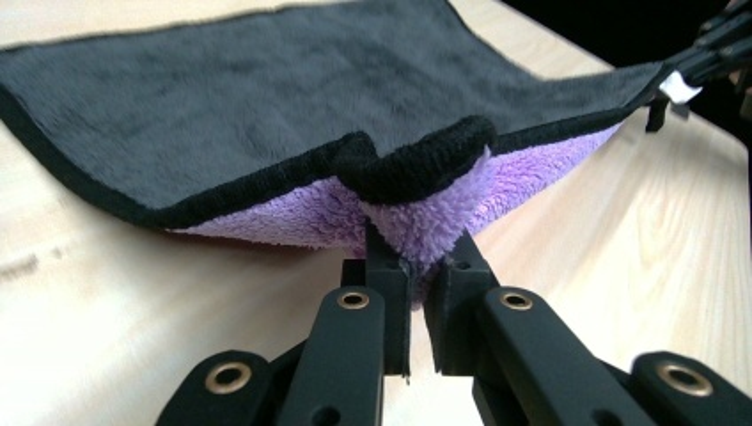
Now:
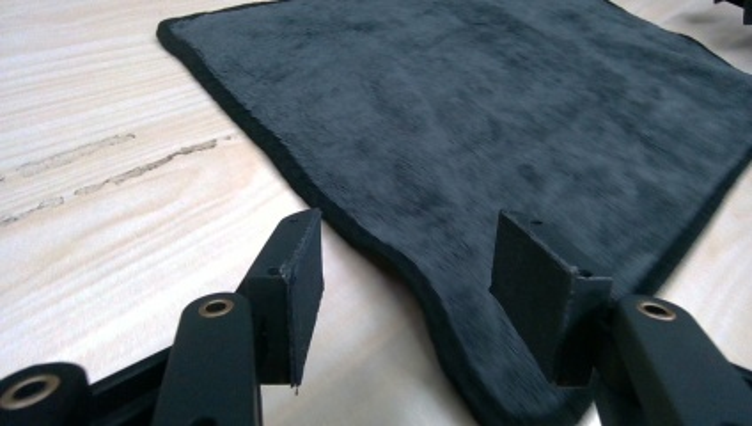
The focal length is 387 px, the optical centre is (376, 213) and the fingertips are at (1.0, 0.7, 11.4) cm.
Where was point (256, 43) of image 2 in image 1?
[105, 87]
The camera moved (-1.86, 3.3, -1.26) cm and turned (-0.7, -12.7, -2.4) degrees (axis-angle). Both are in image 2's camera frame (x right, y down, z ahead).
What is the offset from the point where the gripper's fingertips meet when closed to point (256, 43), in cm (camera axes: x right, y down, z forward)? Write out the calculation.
Match in image 1: (105, 87)
Lens distortion: small
Corrected for the turn = (105, 87) rotated by (0.7, 12.7, 2.4) degrees = (221, 88)
Disparity in y = 88 − 43 = 45 px
Pixels from centre = 88 − 213 = -125 px
Depth = (focal length × move down − pixels from centre × move ahead) ÷ disparity = (387 × 3.3 − (-125) × (-1.26)) ÷ 45 = (1277.1 − 157.5) ÷ 45 = 1119.6 ÷ 45 = 24.9 cm
Right of the camera = (x − centre x) × depth ÷ focal length = (256 − 376) × 24.9 ÷ 387 = -7.7 cm
Down from the camera = (y − centre y) × depth ÷ focal length = (43 − 213) × 24.9 ÷ 387 = -10.9 cm
From the fingertips = (right, down, depth) − fingertips = (-7.7, -10.9, 24.9) − (1.0, 0.7, 11.4) = (-8.7, -11.6, 13.5) cm
Between the fingers? no
